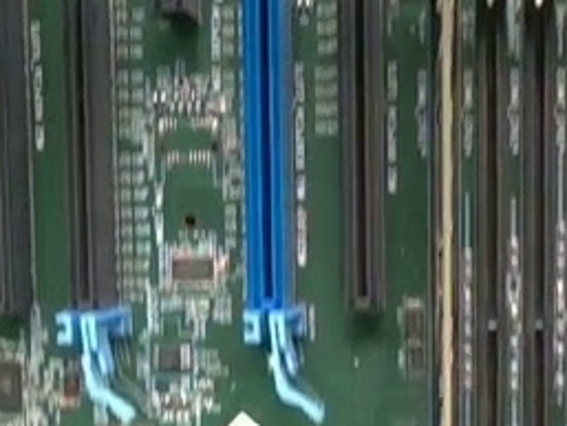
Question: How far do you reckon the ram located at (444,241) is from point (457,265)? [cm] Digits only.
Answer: 1.2

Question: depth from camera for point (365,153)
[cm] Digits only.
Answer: 19.2

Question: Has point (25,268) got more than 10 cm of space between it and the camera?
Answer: yes

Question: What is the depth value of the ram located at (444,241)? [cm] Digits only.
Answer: 17.9

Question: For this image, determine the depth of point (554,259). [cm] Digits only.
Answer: 18.5

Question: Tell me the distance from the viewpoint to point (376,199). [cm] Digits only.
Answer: 19.1

